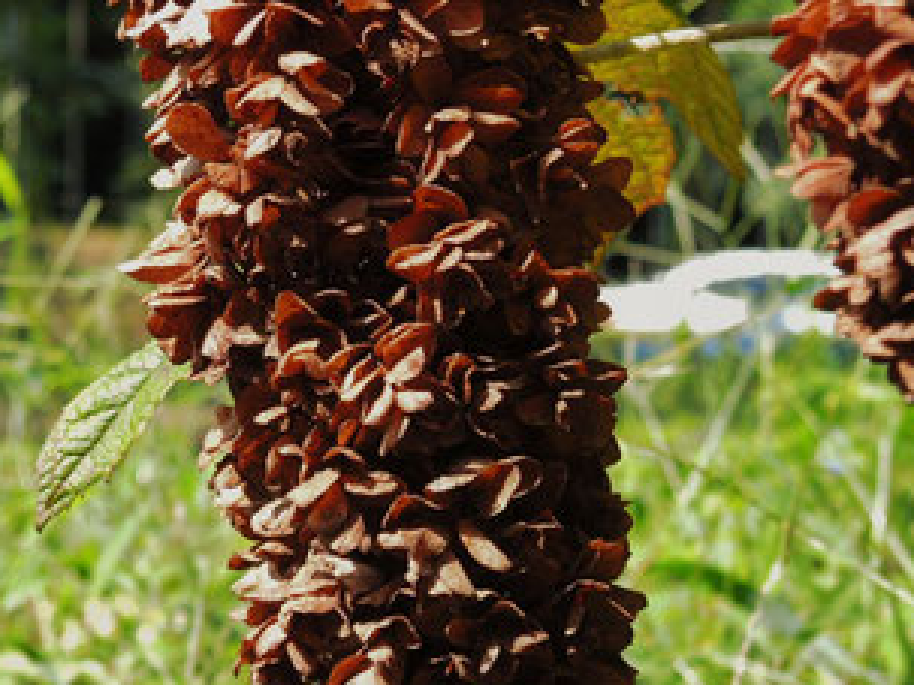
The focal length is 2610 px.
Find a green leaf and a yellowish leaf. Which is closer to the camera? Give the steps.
Green leaf: pixel (101, 430), depth ≈ 73.2 cm
Yellowish leaf: pixel (641, 146), depth ≈ 82.6 cm
Compare the depths: 73.2 < 82.6
Answer: green leaf
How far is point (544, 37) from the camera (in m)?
0.687
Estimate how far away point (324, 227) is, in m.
0.671
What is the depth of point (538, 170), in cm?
67.5
